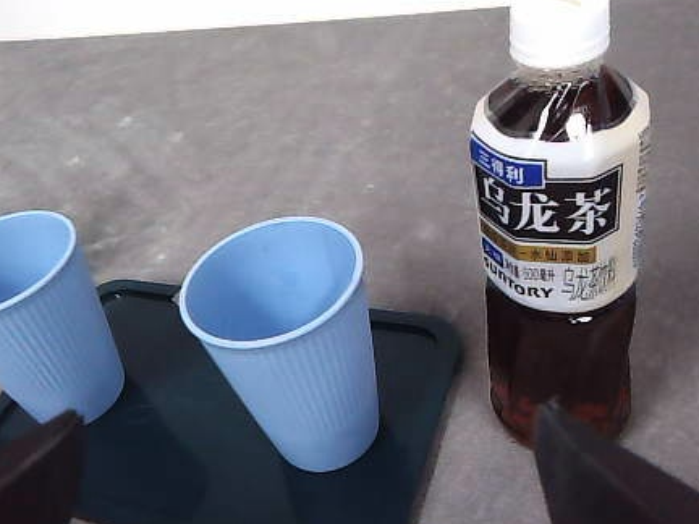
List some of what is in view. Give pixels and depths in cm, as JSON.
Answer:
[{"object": "tray", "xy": [410, 356], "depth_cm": 40.2}]

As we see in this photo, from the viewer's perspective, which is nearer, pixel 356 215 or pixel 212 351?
pixel 212 351

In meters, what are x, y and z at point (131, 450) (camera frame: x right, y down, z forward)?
(-0.118, 0.102, 0.391)

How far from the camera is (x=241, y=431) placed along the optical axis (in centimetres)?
38.6

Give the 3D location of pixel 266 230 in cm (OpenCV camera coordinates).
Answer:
(-3.9, -1.5, 34.1)

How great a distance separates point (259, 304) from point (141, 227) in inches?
9.32

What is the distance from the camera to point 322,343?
11.53 inches

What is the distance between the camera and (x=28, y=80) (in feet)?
2.72

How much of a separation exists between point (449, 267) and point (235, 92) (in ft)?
1.09

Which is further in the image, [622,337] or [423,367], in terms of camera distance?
[423,367]

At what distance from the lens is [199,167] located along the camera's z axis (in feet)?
1.98

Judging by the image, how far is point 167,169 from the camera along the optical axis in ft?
2.01

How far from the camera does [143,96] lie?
0.73 m

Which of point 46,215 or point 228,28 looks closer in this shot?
point 46,215

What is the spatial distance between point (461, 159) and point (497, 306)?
253mm

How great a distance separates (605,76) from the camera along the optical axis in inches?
9.23

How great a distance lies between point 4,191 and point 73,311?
336 millimetres

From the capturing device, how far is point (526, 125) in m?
0.23
